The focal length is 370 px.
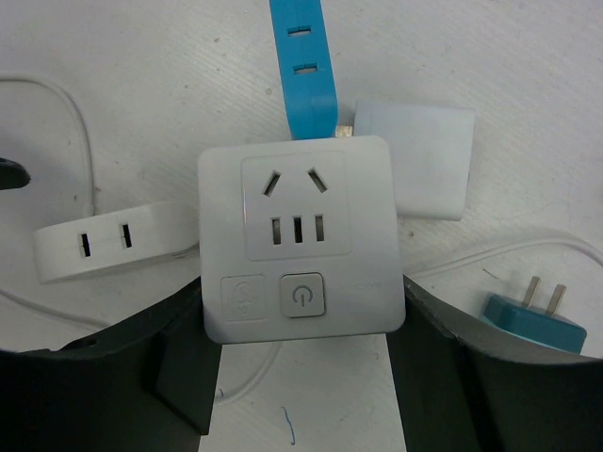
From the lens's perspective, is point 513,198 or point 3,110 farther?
point 3,110

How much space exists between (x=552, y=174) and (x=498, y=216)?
35 mm

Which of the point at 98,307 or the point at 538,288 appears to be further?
the point at 98,307

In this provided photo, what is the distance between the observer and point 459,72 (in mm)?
196

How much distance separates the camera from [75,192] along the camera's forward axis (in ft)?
0.717

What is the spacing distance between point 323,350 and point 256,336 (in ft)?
0.379

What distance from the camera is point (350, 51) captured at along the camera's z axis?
200 mm

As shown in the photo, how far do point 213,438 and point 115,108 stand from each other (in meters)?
0.203

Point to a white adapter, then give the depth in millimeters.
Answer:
(429,155), 178 millimeters

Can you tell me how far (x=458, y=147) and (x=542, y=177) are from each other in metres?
0.058

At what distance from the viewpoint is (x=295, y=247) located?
10.6cm

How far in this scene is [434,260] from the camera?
20.3 cm

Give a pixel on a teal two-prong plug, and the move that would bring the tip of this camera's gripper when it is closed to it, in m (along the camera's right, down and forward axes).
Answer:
[532,320], offset (0.108, 0.025, 0.026)

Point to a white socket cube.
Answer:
[297,235]

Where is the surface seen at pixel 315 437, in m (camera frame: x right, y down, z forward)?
(0.004, 0.120, 0.215)

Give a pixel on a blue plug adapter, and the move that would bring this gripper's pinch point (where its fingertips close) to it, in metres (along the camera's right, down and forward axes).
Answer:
[303, 66], offset (0.000, -0.069, -0.036)

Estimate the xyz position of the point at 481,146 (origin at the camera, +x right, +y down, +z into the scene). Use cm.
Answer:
(9.2, -4.6, 19.7)

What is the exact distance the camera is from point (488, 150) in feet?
0.646

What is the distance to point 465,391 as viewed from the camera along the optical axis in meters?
0.069

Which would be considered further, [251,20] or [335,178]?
[251,20]

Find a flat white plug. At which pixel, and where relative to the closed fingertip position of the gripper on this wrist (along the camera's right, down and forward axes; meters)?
(113, 240), offset (-0.057, -0.015, -0.040)

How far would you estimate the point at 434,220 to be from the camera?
7.94 inches
